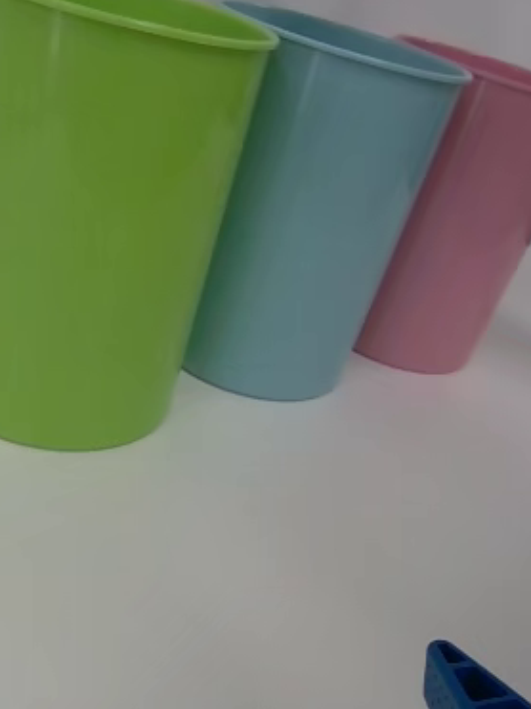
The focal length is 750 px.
Depth of point (415, 85) from the viewer? No need to be exact.
44 cm
How much distance separates the camera from point (106, 234)? No need to be exact.
35 cm
I want the one farther from the camera, point (191, 373) or point (148, 14).
point (191, 373)
